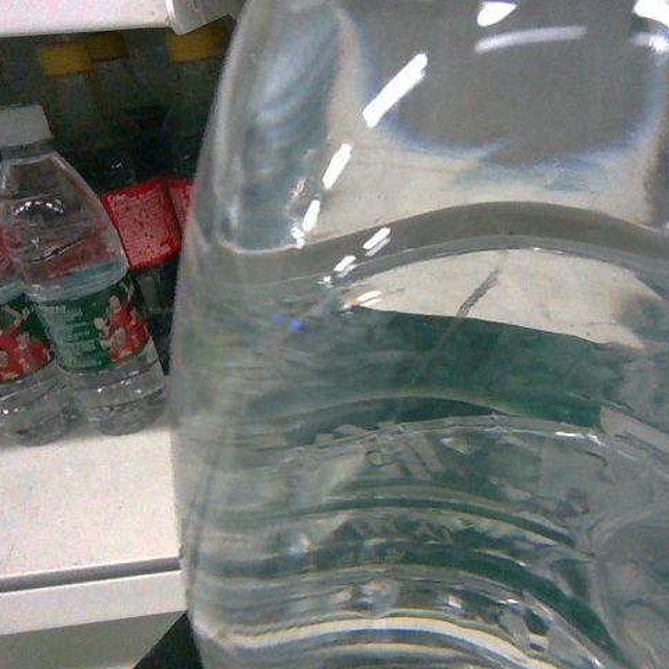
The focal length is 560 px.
For a 13 cm opening, is the bottle at x=63, y=243 narrow enough? (yes/no)
yes
wondering how long the bottle at x=63, y=243 is
Answer in centimetres. Number only.
22.0
